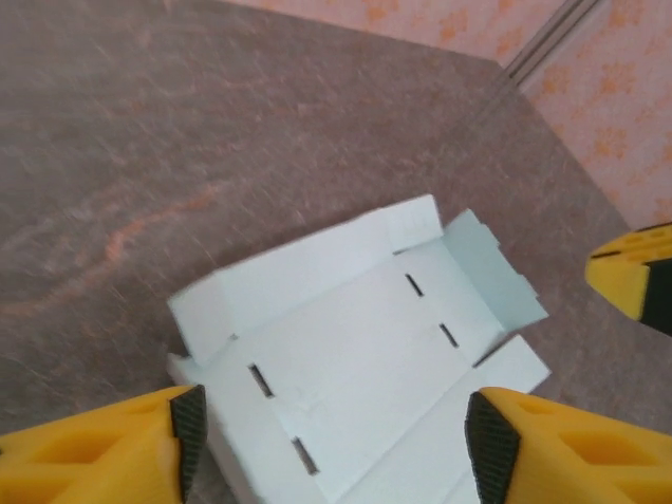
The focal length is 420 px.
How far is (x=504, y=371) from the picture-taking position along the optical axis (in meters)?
0.308

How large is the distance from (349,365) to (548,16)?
696 mm

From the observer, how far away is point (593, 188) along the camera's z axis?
60.6cm

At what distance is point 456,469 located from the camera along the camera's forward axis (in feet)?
0.828

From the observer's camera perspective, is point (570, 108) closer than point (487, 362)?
No

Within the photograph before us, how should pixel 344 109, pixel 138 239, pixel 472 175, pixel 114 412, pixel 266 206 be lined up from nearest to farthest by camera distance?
pixel 114 412, pixel 138 239, pixel 266 206, pixel 344 109, pixel 472 175

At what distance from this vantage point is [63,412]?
18.1 cm

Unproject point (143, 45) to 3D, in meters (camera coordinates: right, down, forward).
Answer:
(-0.154, -0.165, 0.328)

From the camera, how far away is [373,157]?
1.282ft

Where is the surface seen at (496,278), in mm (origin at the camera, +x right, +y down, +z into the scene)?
(130, 21, 338)

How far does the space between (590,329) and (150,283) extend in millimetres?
397

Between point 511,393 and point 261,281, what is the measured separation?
0.183 meters

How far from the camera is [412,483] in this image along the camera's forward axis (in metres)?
0.236

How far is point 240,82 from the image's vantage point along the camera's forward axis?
359 millimetres

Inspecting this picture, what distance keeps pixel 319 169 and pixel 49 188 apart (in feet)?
0.626

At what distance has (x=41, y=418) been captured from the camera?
176 millimetres

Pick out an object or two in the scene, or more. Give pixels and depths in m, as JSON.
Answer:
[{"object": "paper box", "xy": [357, 335], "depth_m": 0.270}]

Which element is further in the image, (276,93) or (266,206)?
(276,93)
